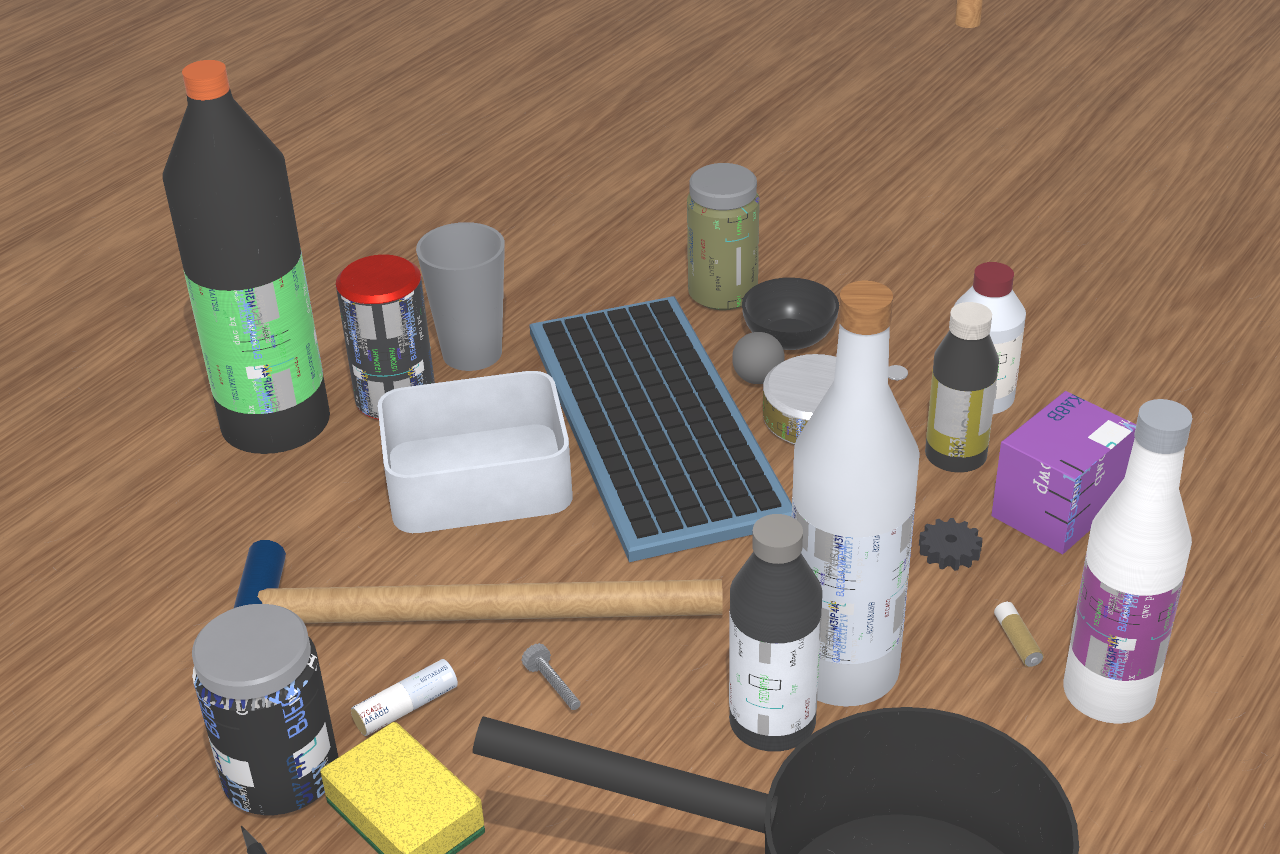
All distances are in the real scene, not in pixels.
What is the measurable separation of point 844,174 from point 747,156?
100 millimetres

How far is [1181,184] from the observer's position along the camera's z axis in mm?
1642

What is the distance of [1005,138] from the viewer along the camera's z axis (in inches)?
67.76

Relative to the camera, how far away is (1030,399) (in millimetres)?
1389

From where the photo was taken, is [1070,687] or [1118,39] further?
[1118,39]

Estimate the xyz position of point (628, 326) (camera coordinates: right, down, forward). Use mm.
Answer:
(-10, -85, 1456)

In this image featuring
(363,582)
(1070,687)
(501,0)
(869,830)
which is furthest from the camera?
(501,0)

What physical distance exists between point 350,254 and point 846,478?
28.07 inches

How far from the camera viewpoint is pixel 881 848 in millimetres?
1042

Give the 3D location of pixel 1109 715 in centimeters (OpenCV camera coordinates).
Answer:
(30.4, 18.7, 111.6)

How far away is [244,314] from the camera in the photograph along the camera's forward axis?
4.200ft

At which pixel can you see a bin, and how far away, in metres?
[475,438], 1.366 metres

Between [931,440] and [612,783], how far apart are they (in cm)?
46.9

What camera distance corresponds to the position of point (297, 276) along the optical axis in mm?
1297

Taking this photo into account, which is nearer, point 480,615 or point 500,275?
point 480,615

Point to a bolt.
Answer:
[540, 662]

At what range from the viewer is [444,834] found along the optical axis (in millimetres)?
1035

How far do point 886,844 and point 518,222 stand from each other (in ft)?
2.547

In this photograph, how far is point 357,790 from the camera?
1054mm
